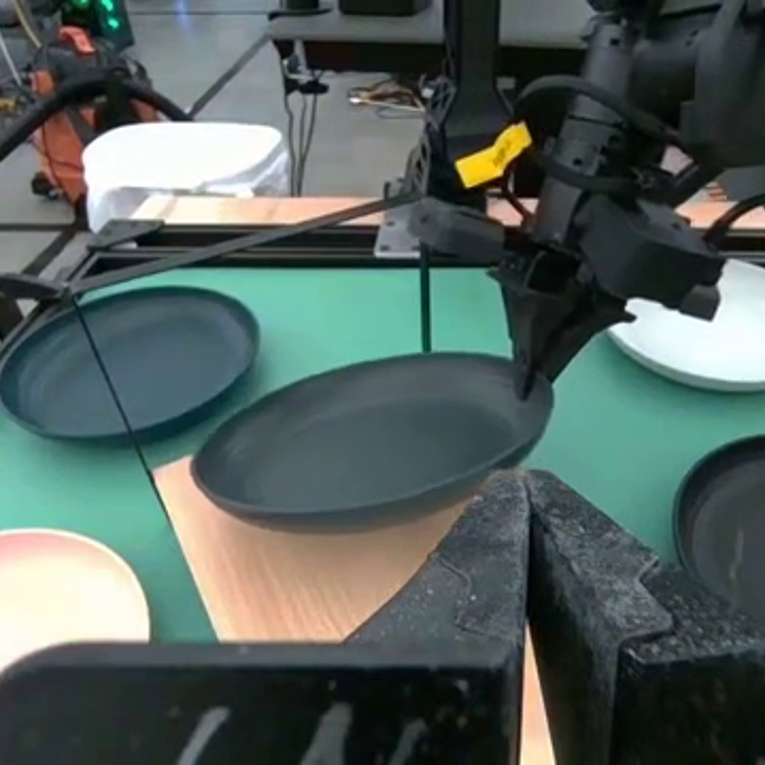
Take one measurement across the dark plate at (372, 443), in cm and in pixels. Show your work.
True size: about 19.1 cm
Opposite edges: (195, 479), (551, 405)
Apparent size = sqrt((551 - 195)^2 + (479 - 405)^2) = 364 px
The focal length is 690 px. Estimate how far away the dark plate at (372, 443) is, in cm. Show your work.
Distance = focal length * true size / apparent size = 690 * 19.1 / 364 = 36.2 cm
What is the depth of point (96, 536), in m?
0.437
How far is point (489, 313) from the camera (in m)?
0.623
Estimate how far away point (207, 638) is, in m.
0.381
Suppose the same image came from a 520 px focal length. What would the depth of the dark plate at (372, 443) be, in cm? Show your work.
Distance = focal length * true size / apparent size = 520 * 19.1 / 364 = 27.3 cm
